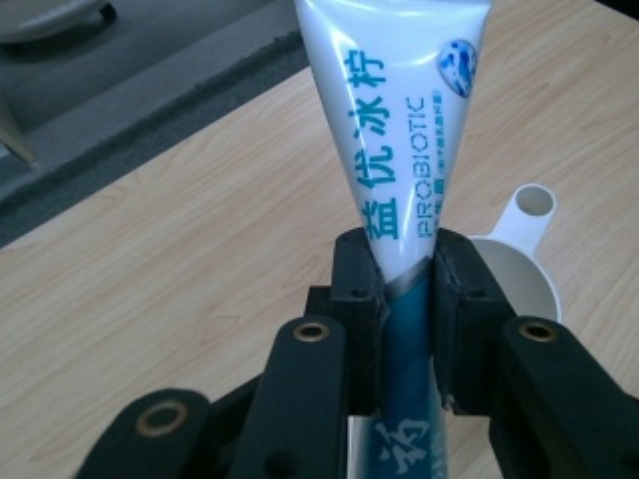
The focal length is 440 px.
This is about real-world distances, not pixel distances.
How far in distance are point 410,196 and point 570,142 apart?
1.112ft

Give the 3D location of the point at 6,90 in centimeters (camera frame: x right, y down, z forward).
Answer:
(-102.5, -49.1, 151.2)

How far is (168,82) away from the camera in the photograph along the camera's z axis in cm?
141.4

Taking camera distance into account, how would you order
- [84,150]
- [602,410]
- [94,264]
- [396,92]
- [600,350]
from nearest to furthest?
[602,410]
[396,92]
[600,350]
[94,264]
[84,150]

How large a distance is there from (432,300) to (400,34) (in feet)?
0.174

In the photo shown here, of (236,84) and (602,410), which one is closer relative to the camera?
(602,410)

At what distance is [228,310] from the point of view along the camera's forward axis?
327 mm

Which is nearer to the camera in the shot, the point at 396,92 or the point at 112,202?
the point at 396,92

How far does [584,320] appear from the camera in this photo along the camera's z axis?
27.8 centimetres

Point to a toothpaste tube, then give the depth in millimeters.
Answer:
(402, 128), 82 millimeters

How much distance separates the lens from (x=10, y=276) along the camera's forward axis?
1.228 feet

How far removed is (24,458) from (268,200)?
242 millimetres

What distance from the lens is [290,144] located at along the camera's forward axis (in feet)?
1.307

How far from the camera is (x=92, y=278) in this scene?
360 millimetres

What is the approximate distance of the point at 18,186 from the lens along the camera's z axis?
1.269 metres

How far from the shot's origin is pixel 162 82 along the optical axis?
1418 millimetres

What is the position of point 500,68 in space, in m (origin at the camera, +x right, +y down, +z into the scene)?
(0.176, -0.166, 0.407)

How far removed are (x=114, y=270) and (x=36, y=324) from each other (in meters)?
0.067
